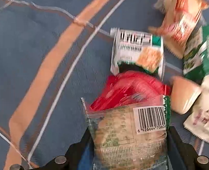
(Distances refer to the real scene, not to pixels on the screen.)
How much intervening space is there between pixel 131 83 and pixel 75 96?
0.075 metres

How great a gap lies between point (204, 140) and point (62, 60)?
0.217m

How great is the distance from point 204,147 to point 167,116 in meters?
0.119

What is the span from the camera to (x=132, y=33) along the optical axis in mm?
197

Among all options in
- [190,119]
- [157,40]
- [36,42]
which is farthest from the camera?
[36,42]

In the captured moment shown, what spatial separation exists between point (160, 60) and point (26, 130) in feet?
0.624

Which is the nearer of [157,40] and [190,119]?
[190,119]

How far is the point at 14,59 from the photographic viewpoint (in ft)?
0.701

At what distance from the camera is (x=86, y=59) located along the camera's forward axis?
21.0 centimetres

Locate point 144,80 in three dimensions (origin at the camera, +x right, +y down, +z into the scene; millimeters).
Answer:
(39, -5, 154)

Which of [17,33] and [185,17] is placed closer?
[185,17]

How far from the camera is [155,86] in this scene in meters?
0.160

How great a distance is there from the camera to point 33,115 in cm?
18.6

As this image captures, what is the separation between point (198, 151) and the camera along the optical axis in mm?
166

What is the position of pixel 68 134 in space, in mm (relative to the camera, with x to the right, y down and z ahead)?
(-43, 58, 178)

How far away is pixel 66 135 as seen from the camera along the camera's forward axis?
178mm

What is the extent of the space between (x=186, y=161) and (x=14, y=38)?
27.8 cm

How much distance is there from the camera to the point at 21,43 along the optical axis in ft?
0.731

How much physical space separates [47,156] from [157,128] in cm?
13.7

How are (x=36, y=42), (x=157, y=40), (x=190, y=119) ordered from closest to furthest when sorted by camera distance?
(x=190, y=119), (x=157, y=40), (x=36, y=42)

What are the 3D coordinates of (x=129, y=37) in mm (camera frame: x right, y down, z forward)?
(31, -60, 195)

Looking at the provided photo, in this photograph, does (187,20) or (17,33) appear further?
(17,33)

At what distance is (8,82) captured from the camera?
20.1cm
